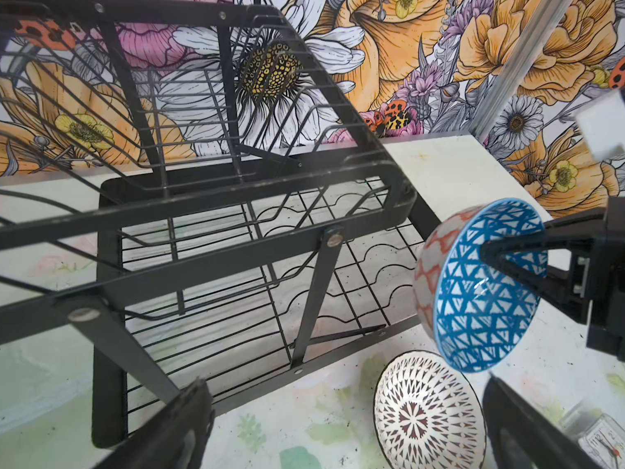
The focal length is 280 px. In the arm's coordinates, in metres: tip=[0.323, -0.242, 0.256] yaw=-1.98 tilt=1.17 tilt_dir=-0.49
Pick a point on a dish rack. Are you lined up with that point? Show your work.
Dish rack: pixel (252, 258)
Going straight down, the gripper lands at: (298, 459)
Gap right in the image ≈ -0.040 m
Gap up in the image ≈ 0.049 m
Image right, in the arm's axes = (cos(yaw), sin(yaw)) = (cos(-1.98), sin(-1.98)) = (-0.398, -0.917)
Image up, in the arm's axes = (-sin(yaw), cos(yaw)) = (0.917, -0.398)
Move = gap right · image right + gap up · image up = -0.040 · (-0.398, -0.917) + 0.049 · (0.917, -0.398) = (0.061, 0.017) m
Goal = tip + move = (0.323, -0.242) + (0.061, 0.017) = (0.384, -0.225) m
Length of the move = √(0.061² + 0.017²) = 0.063 m
Lined up (within 0.02 m)? 0.063 ≥ 0.02, so no
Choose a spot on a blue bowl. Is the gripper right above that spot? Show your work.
Blue bowl: pixel (486, 306)
Going straight down, the gripper lands at: (298, 459)
Gap right in the image ≈ 0.139 m
Gap up in the image ≈ 0.087 m
Image right, in the arm's axes = (cos(yaw), sin(yaw)) = (cos(-1.98), sin(-1.98)) = (-0.398, -0.917)
Image up, in the arm's axes = (-sin(yaw), cos(yaw)) = (0.917, -0.398)
Move = gap right · image right + gap up · image up = 0.139 · (-0.398, -0.917) + 0.087 · (0.917, -0.398) = (0.024, -0.162) m
Goal = tip + move = (0.323, -0.242) + (0.024, -0.162) = (0.347, -0.404) m
Length of the move = √(0.024² + (-0.162)²) = 0.164 m
Lined up (within 0.02 m)? 0.164 ≥ 0.02, so no
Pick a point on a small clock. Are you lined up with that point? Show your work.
Small clock: pixel (609, 445)
Going straight down, the gripper lands at: (298, 459)
Gap right in the image ≈ 0.352 m
Gap up in the image ≈ 0.010 m
Image right, in the arm's axes = (cos(yaw), sin(yaw)) = (cos(-1.98), sin(-1.98)) = (-0.398, -0.917)
Image up, in the arm's axes = (-sin(yaw), cos(yaw)) = (0.917, -0.398)
Move = gap right · image right + gap up · image up = 0.352 · (-0.398, -0.917) + 0.010 · (0.917, -0.398) = (-0.131, -0.327) m
Goal = tip + move = (0.323, -0.242) + (-0.131, -0.327) = (0.192, -0.569) m
Length of the move = √((-0.131)² + (-0.327)²) = 0.352 m
Lined up (within 0.02 m)? 0.352 ≥ 0.02, so no
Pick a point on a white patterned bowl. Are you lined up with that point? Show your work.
White patterned bowl: pixel (428, 409)
Going straight down, the gripper lands at: (298, 459)
Gap right in the image ≈ 0.142 m
Gap up in the image ≈ 0.042 m
Image right, in the arm's axes = (cos(yaw), sin(yaw)) = (cos(-1.98), sin(-1.98)) = (-0.398, -0.917)
Image up, in the arm's axes = (-sin(yaw), cos(yaw)) = (0.917, -0.398)
Move = gap right · image right + gap up · image up = 0.142 · (-0.398, -0.917) + 0.042 · (0.917, -0.398) = (-0.018, -0.147) m
Goal = tip + move = (0.323, -0.242) + (-0.018, -0.147) = (0.305, -0.389) m
Length of the move = √((-0.018)² + (-0.147)²) = 0.148 m
Lined up (within 0.02 m)? 0.148 ≥ 0.02, so no
